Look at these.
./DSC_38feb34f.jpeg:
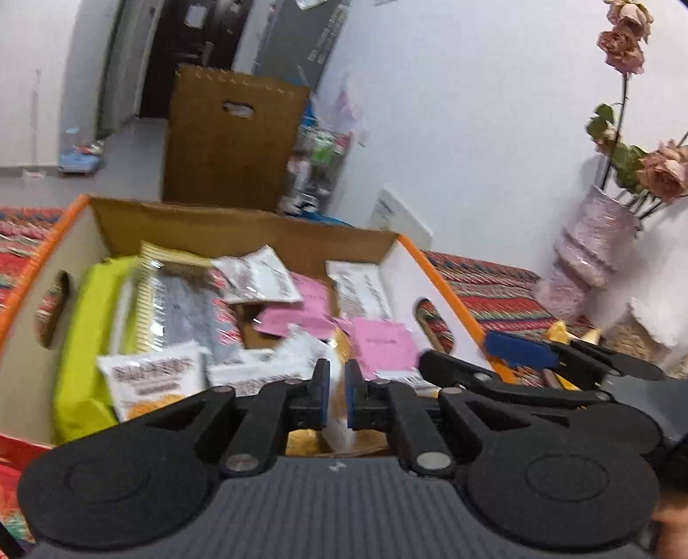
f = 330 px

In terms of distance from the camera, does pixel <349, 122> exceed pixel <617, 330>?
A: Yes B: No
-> A: Yes
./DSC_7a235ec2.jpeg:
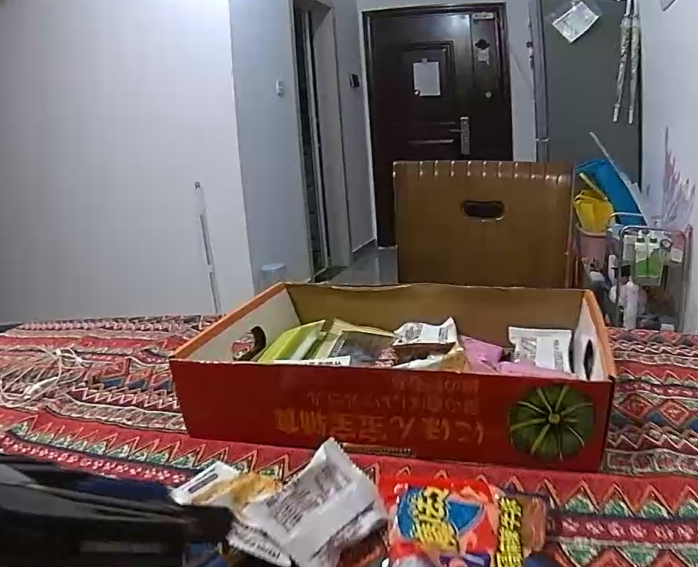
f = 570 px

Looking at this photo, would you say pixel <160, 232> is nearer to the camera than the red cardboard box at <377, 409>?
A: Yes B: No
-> B: No
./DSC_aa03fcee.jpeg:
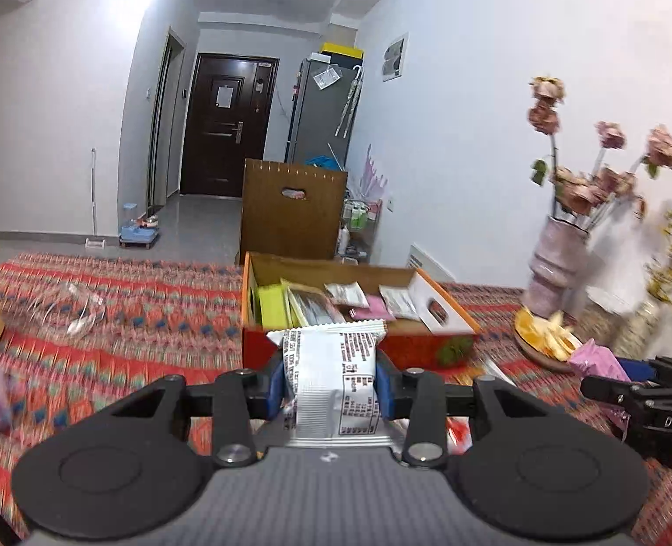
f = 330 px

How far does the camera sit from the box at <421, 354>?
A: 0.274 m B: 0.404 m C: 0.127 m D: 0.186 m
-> B: 0.404 m
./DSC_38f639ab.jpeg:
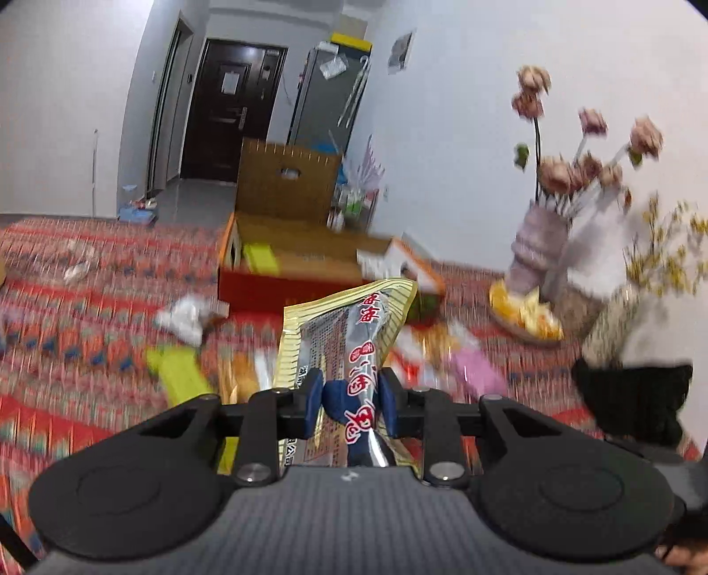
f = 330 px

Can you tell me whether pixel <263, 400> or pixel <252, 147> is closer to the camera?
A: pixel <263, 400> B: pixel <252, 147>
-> A: pixel <263, 400>
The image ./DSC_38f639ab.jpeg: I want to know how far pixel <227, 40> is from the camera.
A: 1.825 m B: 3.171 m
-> B: 3.171 m
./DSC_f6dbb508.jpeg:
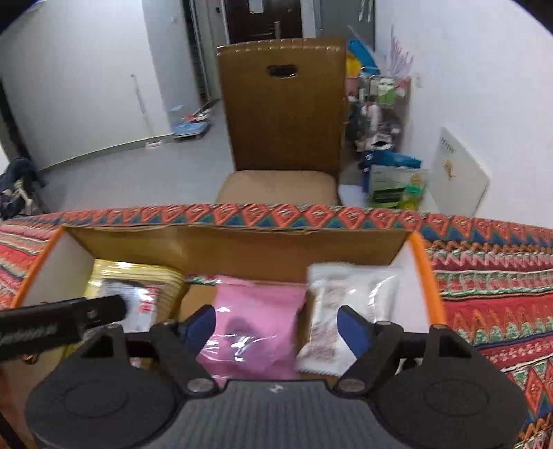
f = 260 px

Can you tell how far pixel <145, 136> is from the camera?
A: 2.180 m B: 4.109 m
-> A: 2.180 m
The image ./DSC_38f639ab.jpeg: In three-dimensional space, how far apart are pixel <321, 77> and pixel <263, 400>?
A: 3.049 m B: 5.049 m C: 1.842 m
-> A: 3.049 m
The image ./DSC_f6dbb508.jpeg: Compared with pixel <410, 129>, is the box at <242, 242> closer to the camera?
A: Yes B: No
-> A: Yes
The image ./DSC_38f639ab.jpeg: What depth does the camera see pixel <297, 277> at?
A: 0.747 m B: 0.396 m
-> B: 0.396 m
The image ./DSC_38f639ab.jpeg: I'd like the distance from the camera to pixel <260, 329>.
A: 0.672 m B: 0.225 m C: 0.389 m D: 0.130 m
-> C: 0.389 m
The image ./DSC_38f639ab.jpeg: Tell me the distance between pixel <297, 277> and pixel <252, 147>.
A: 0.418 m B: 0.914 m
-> B: 0.914 m
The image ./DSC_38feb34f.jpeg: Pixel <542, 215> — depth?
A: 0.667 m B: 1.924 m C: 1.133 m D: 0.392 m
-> A: 0.667 m
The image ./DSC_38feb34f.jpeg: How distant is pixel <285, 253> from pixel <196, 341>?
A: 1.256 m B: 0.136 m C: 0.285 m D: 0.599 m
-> B: 0.136 m
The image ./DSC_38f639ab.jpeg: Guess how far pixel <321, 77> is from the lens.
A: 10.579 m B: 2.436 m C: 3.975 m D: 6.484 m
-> B: 2.436 m
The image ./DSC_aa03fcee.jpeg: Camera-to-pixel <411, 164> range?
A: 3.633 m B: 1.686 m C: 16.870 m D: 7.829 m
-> B: 1.686 m
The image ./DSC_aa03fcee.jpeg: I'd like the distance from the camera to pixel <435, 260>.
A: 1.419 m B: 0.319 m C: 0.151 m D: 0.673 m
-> A: 1.419 m
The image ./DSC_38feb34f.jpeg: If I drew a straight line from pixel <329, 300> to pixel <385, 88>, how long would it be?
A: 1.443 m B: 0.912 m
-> A: 1.443 m
